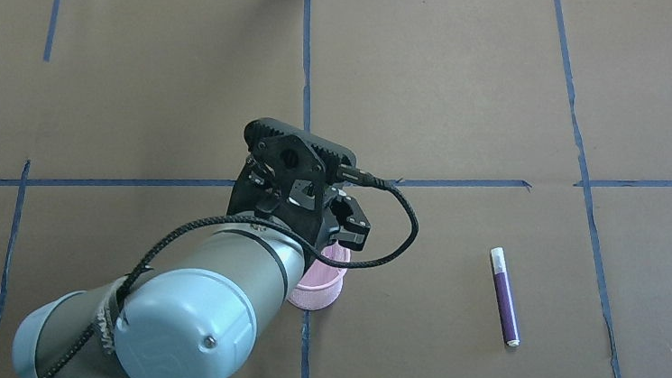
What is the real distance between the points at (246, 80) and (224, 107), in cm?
5.7
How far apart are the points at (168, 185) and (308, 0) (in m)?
0.389
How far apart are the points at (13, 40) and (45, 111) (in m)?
0.147
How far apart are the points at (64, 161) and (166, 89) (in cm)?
18.3
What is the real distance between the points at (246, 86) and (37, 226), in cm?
36.2
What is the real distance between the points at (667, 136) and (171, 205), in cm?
73.1
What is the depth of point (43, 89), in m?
0.945
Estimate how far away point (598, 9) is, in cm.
101.6
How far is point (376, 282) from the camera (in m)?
0.847
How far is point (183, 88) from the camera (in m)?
0.950
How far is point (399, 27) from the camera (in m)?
0.993
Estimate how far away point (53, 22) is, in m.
0.987
